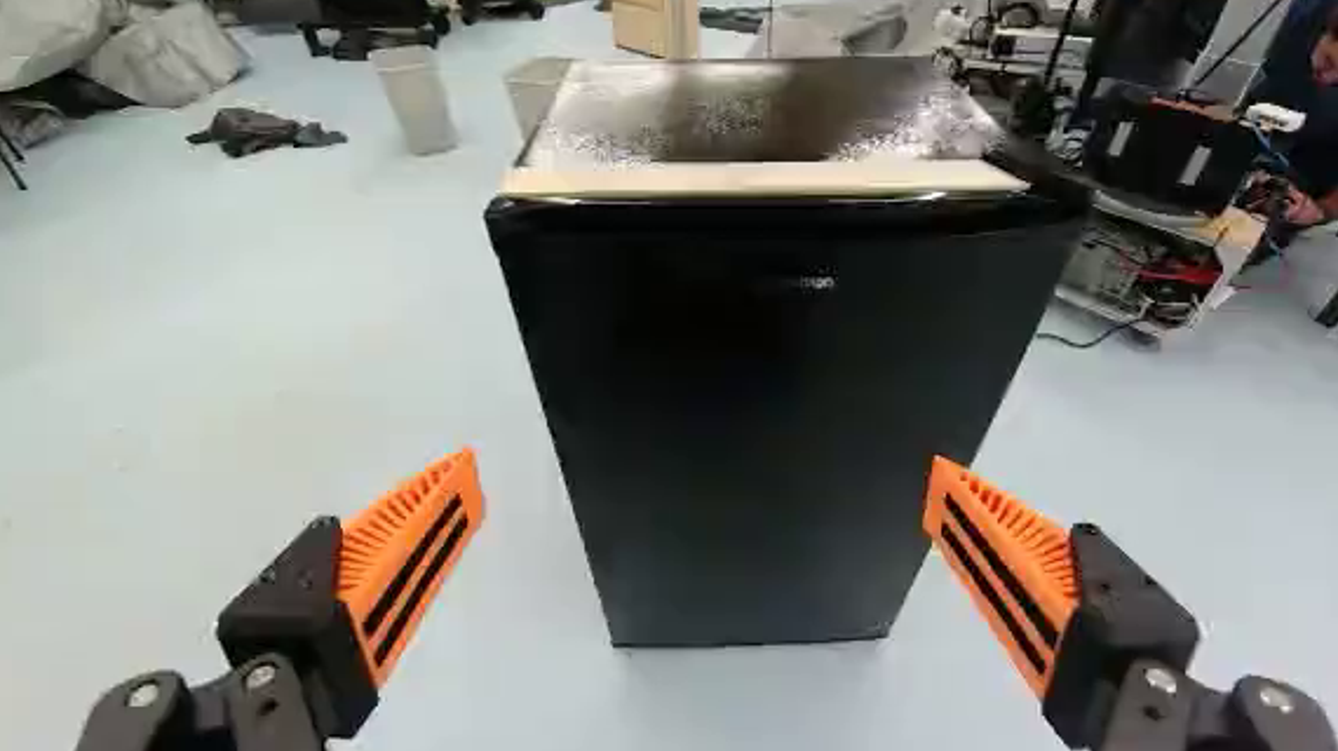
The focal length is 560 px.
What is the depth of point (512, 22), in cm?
487.6
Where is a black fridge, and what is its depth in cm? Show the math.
Position in the image: (759, 395)
Edge pixels: (525, 354), (1025, 349)
Size in the image = √((1025 − 525)² + (354 − 349)²) = 500 px
Actual size ≈ 46.4 cm
Distance = focal length × actual size ÷ size in the image = 560 × 46.4 ÷ 500 = 52.0 cm
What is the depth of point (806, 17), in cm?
425.7
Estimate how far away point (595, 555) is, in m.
0.748
